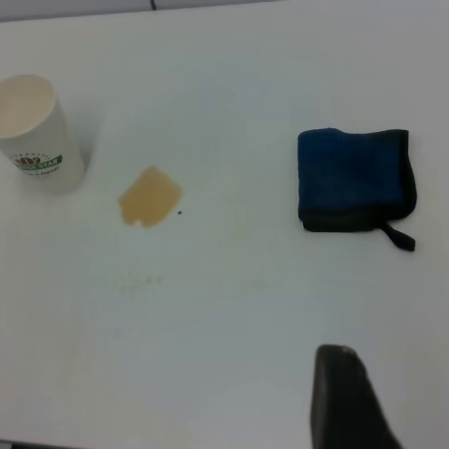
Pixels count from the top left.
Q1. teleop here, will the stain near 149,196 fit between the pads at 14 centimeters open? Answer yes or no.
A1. Yes

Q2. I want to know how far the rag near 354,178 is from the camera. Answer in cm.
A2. 56.1

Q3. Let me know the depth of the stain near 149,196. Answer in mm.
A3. 609

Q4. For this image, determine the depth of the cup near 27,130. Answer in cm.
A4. 52.4

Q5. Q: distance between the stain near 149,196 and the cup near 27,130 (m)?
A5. 0.146

